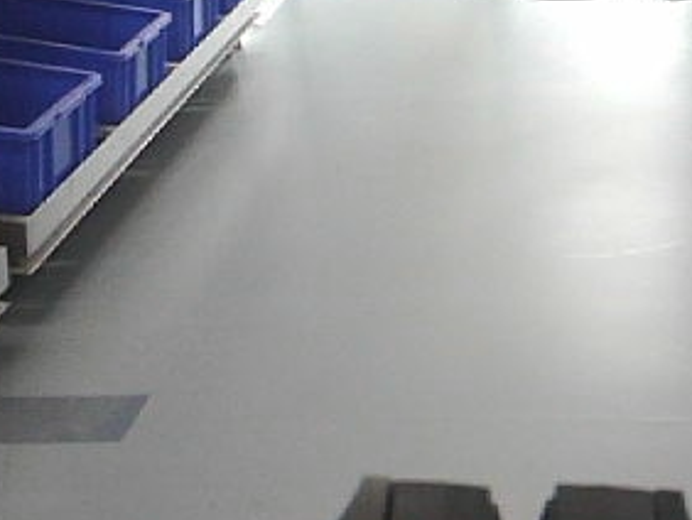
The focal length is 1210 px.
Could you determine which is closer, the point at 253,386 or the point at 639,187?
the point at 253,386

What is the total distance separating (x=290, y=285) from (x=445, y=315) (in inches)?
13.16

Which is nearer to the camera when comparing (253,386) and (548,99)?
(253,386)

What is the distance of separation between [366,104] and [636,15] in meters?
1.103

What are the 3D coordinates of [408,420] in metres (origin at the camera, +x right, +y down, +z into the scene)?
(0.095, 0.243, 1.819)

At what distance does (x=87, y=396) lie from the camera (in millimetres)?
2013

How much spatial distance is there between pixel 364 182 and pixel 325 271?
1.539 feet

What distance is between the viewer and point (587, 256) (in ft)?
7.427

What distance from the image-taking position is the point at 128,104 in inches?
104.17

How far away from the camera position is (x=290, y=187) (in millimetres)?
2775

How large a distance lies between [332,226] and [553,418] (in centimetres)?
88.2

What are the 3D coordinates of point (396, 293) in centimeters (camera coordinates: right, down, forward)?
(9.3, 6.0, 221.3)

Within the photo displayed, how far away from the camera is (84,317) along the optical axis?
228.0 cm

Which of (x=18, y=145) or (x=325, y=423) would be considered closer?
(x=325, y=423)

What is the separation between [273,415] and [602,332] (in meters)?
0.564

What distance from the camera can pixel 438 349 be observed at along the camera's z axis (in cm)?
200.8

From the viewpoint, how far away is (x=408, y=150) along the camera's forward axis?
292.3 cm

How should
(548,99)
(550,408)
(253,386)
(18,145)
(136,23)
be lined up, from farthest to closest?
1. (548,99)
2. (136,23)
3. (18,145)
4. (253,386)
5. (550,408)

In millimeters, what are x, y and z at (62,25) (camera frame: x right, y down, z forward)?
(-640, -536, 2899)

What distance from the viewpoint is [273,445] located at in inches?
71.04

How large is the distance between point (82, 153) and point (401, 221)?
638mm

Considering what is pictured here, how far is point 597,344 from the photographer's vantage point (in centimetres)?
195.2

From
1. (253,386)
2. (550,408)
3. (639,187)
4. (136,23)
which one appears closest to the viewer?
(550,408)
